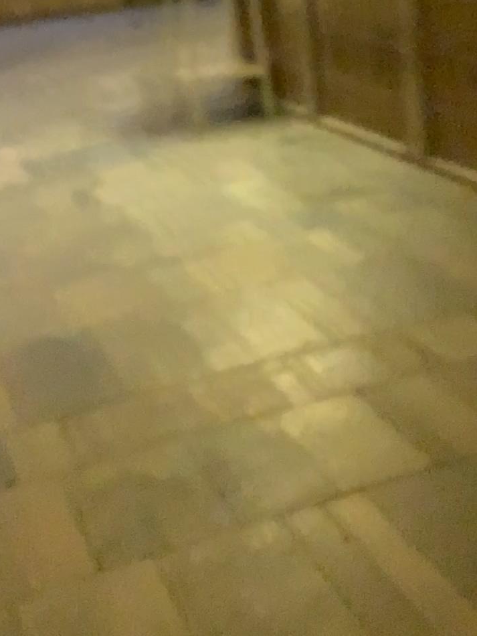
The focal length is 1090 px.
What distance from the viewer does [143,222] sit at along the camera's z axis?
15.3 ft

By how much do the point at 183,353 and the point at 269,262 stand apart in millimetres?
766

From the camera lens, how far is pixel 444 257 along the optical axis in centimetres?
386

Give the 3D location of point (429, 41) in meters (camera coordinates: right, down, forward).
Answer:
(0.82, -1.17, 4.54)

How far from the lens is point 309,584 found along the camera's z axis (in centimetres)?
228

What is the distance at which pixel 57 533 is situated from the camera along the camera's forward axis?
2551 mm

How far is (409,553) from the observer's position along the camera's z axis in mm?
2327

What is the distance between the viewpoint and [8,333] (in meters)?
3.72

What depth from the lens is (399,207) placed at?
4.44 meters

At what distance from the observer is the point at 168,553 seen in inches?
95.6

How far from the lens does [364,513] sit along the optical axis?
2.48 meters

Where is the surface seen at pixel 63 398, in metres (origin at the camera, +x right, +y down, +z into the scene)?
(-0.50, 0.23, 3.20)

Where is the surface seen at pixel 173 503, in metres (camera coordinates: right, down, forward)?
(-0.15, 0.43, 2.61)
